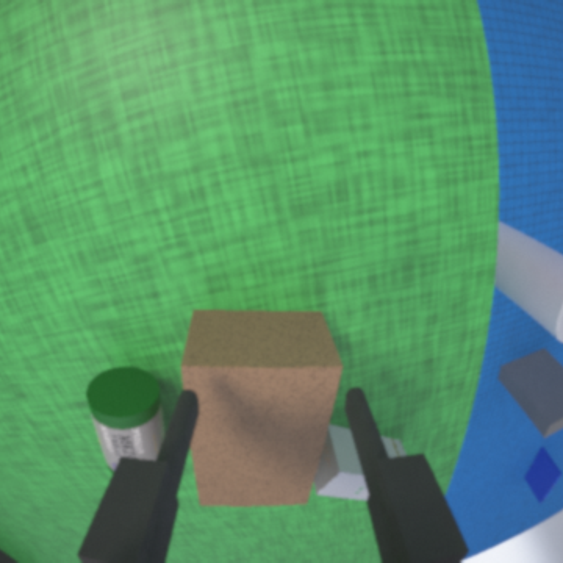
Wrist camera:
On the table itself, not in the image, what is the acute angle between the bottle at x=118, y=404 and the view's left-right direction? Approximately 83°.
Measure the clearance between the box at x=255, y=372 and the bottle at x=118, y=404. Approximately 30 millimeters.
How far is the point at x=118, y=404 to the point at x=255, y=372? Approximately 126 millimeters.
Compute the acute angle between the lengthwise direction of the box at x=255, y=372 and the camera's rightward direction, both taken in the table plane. Approximately 86°.
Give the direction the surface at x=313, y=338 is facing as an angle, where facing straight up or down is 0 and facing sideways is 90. Approximately 90°.
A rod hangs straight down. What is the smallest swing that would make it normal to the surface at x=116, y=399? Approximately 90°.
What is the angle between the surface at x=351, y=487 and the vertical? Approximately 90°.
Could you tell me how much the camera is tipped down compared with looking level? Approximately 64°.
